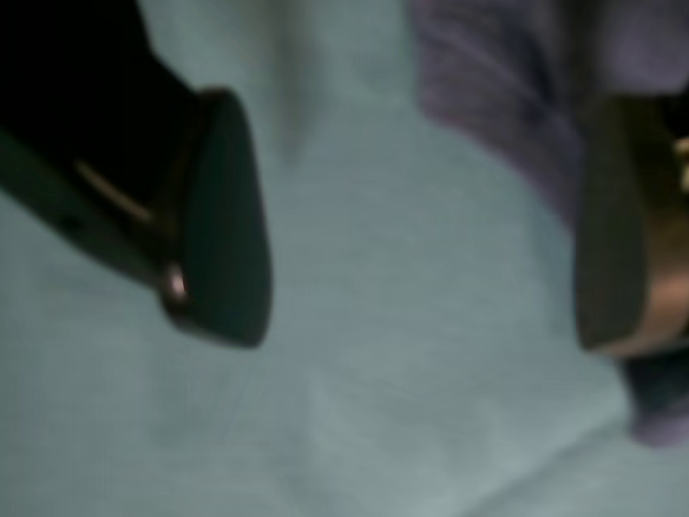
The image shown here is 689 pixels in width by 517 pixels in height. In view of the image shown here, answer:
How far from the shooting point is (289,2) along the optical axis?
164 mm

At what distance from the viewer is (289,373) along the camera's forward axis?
0.168m

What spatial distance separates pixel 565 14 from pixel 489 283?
75mm

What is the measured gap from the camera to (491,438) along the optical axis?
0.184m

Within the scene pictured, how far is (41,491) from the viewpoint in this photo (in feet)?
0.513

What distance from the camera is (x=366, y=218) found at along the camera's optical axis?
0.562 ft

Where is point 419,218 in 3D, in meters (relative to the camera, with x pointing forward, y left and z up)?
(0.175, -0.021, 0.011)

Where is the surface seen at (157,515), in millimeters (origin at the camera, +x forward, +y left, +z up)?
(163, 45, -63)

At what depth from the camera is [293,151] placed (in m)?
0.166

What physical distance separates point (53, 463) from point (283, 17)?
12.0 cm

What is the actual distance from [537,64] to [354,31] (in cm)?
5.1

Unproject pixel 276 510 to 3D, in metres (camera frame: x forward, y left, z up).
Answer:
(0.170, 0.018, -0.066)

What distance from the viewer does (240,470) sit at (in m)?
0.167

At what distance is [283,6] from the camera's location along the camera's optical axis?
0.537ft

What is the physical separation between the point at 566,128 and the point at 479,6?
0.042 m

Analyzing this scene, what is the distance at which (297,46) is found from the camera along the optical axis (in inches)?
6.49

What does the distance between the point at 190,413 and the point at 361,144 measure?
0.267 ft

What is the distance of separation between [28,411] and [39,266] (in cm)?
3.3
